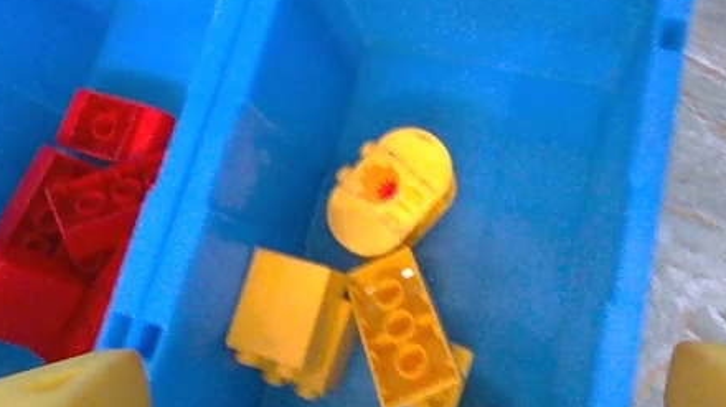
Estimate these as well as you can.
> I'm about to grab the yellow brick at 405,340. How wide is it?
3.2cm
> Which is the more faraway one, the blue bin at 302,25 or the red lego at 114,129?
The red lego
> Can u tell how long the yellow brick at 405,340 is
6.0cm
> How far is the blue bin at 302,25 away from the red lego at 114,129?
13.1cm
